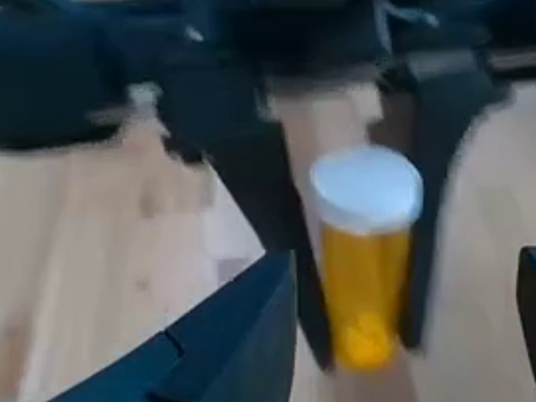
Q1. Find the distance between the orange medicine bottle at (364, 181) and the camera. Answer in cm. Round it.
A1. 16

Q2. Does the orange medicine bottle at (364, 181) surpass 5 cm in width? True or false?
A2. false

